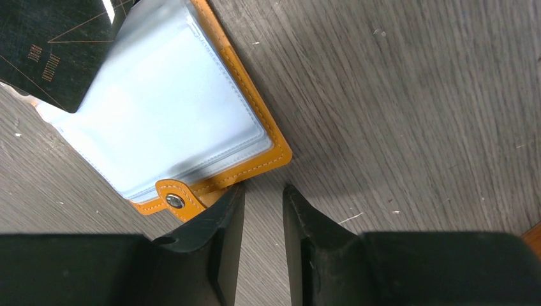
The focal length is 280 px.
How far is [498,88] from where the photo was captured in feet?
0.361

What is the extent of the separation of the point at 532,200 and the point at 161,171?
18.5 centimetres

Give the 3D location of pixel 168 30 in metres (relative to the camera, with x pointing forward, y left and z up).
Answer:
(0.105, 0.038, 0.048)

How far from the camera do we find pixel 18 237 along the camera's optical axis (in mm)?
34

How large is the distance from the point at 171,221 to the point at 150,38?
0.110 m

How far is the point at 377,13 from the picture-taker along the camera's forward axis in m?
0.101

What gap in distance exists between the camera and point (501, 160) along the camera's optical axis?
0.126m

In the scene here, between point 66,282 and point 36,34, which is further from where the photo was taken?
point 36,34

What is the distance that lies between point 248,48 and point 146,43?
1.59 inches

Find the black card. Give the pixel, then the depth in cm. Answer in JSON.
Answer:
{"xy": [44, 44], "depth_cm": 10.8}

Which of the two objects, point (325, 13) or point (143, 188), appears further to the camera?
point (143, 188)

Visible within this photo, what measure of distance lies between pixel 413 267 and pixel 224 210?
0.078 meters

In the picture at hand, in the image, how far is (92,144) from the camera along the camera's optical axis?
0.445 ft

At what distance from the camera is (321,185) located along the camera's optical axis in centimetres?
14.5

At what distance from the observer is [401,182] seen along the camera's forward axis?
0.139 metres

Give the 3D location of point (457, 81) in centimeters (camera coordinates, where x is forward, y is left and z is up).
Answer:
(11.0, -7.7, 3.0)

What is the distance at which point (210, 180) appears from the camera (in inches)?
5.49

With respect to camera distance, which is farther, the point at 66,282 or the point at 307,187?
the point at 307,187
